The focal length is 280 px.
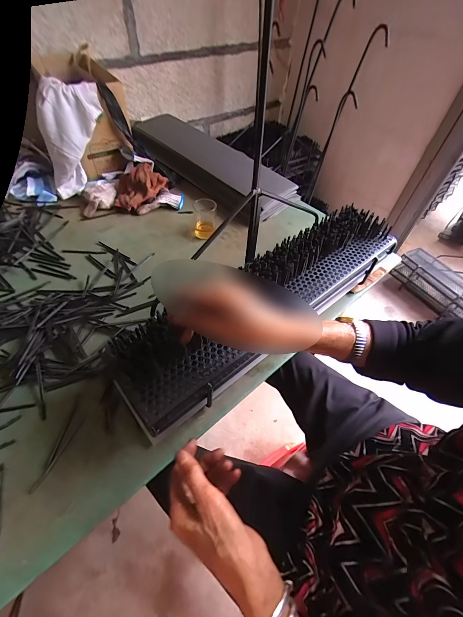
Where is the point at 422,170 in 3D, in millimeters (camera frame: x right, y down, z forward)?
(803, -582, 1177)

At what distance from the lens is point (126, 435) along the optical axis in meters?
0.42

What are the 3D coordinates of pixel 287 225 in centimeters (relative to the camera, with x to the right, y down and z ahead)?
(15.7, -23.2, 78.2)

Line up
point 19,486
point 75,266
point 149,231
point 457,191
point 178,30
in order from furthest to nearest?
point 457,191, point 178,30, point 149,231, point 75,266, point 19,486

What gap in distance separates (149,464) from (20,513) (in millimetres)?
165

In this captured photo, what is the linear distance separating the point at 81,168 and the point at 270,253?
64.8cm

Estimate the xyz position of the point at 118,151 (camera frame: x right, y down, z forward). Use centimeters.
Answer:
(-32.5, -45.2, 80.7)

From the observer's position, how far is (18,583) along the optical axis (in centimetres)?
31.7

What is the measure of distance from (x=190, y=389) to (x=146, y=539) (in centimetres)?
71.9

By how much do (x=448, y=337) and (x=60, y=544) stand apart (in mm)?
518

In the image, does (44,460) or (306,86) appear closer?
(44,460)

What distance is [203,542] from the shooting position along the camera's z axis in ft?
0.84

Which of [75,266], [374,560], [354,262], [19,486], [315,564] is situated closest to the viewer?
[374,560]

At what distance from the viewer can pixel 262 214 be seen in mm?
752

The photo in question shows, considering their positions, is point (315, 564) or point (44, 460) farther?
point (44, 460)

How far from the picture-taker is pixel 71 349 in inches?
19.65

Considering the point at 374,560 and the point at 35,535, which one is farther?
the point at 35,535

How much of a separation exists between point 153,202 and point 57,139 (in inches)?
10.84

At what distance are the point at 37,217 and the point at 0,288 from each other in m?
0.25

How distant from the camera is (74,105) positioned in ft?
2.23

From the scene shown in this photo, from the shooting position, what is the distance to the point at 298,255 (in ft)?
1.64

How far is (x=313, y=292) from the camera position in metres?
0.50

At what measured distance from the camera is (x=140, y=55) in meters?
0.99
